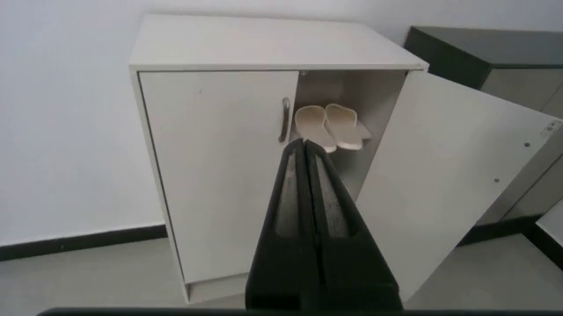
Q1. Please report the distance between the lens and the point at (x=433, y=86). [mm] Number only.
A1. 502

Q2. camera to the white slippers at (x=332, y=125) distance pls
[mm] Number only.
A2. 657

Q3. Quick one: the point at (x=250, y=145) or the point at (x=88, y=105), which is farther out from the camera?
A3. point at (x=88, y=105)

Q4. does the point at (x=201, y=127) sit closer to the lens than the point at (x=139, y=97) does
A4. nope

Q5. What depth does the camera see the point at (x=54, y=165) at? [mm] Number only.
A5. 730

